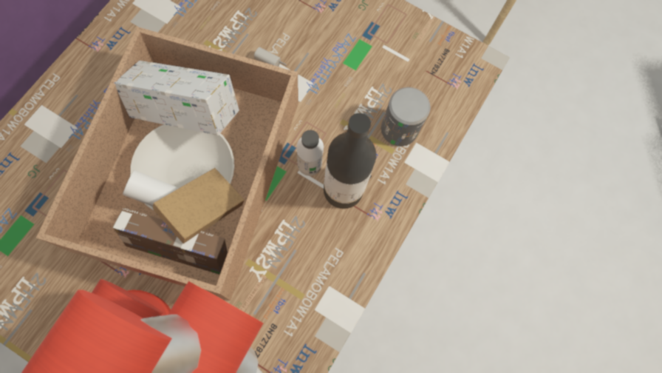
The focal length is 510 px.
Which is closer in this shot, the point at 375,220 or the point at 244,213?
the point at 244,213

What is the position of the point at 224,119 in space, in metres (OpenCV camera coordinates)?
(-0.181, -0.114, 0.879)

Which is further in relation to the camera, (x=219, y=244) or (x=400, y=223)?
(x=400, y=223)

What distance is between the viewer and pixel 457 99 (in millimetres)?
1041

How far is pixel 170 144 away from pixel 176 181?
0.235 feet

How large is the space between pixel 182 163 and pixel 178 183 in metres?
0.040

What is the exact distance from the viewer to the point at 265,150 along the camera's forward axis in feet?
2.820

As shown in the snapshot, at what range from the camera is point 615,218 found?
170.9 centimetres

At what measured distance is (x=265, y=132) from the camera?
3.265 feet

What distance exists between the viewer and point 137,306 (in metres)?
0.733

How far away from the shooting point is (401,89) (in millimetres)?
918

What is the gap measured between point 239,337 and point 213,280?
1.107 feet

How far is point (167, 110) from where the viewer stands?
2.878ft

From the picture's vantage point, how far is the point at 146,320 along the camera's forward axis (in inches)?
21.55

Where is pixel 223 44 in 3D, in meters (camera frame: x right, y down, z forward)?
(-0.220, -0.291, 1.053)

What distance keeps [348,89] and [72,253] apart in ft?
1.964

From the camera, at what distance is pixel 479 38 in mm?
1893

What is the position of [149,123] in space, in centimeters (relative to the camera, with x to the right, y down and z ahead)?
(-34.9, -12.0, 98.9)

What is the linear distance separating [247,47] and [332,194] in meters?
0.376

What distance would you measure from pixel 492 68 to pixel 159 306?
2.596ft
